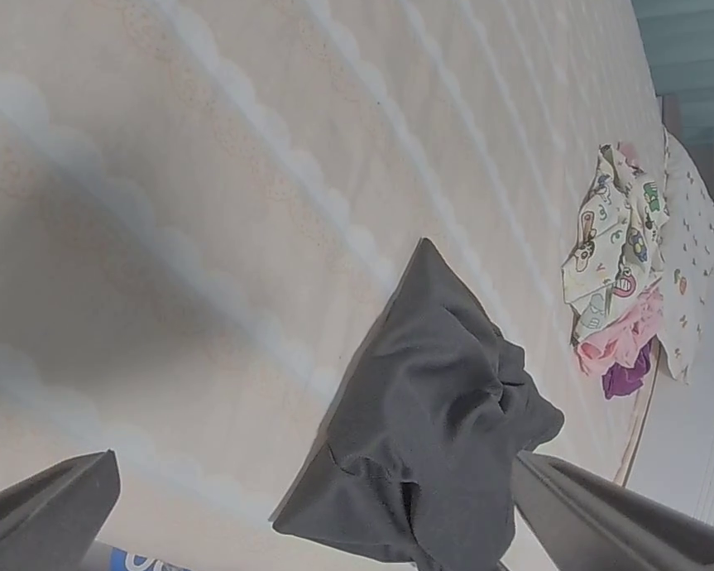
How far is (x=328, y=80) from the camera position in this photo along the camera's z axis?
217 mm

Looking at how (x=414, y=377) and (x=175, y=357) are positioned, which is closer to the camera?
(x=175, y=357)

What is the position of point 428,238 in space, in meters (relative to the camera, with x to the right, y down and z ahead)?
(0.048, -0.031, 0.286)

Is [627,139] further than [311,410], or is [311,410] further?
[627,139]

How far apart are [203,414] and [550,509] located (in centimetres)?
15.1

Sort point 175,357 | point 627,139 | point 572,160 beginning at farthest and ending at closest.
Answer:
point 627,139 > point 572,160 > point 175,357

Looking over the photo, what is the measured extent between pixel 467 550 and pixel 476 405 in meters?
0.14

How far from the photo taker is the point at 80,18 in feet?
0.41

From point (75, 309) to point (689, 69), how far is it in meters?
1.97

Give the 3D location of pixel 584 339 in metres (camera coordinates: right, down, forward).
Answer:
(0.310, 0.076, 0.555)

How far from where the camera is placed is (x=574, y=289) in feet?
1.73

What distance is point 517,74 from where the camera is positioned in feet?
1.25

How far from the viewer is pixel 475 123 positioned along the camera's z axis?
1.077 ft

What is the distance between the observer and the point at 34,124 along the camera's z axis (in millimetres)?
120

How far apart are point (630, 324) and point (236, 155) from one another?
0.63 meters

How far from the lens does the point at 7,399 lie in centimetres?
12.4

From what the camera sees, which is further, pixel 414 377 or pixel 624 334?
pixel 624 334

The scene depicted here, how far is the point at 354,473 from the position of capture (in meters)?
0.23

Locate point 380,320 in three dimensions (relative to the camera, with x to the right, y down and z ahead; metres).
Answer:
(0.015, 0.022, 0.267)

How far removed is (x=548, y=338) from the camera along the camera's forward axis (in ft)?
1.62

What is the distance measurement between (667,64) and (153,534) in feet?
6.48

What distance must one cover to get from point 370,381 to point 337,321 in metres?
0.04

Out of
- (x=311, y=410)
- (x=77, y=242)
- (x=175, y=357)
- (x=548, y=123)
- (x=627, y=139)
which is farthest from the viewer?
(x=627, y=139)
